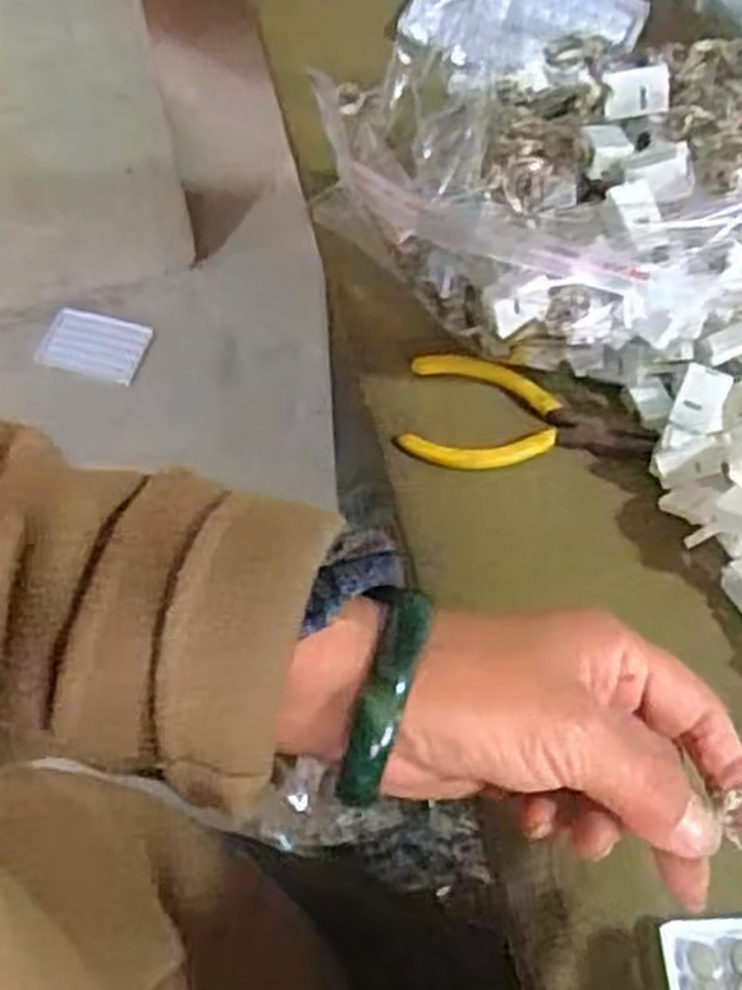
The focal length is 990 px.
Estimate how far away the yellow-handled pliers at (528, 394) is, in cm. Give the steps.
Opposite edges: (417, 376), (645, 431)
True size across the line of sight ~ 10.8 cm
Size in the image = sqrt((645 - 417)**2 + (431 - 376)**2) = 235 px
Depth = focal length * true size / size in the image = 990 * 10.8 / 235 = 45.5 cm
